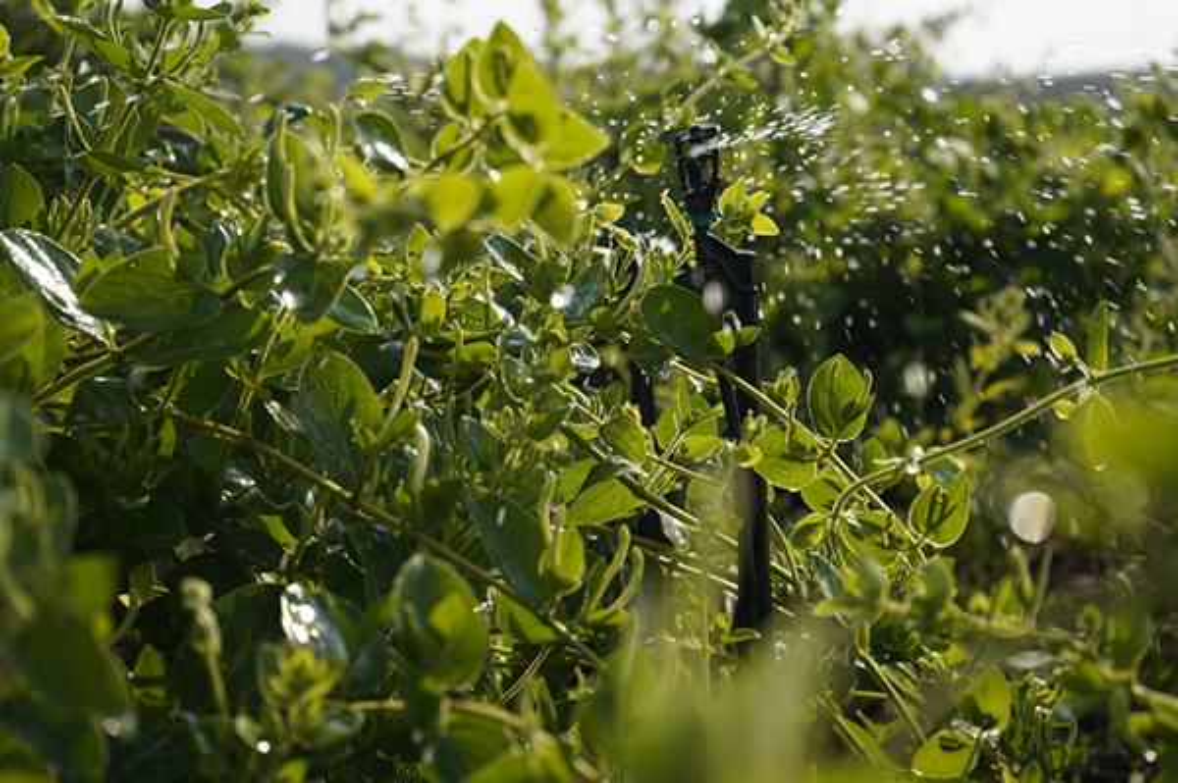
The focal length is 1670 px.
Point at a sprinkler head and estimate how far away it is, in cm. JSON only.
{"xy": [699, 173], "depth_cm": 103.8}
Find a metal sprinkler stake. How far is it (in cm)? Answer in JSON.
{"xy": [743, 358], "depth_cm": 99.5}
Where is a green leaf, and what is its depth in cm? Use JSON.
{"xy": [150, 295], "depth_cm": 78.7}
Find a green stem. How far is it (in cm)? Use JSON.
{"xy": [385, 521], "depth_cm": 81.5}
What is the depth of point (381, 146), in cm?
74.2
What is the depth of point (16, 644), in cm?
59.3
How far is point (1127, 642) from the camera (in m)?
0.729
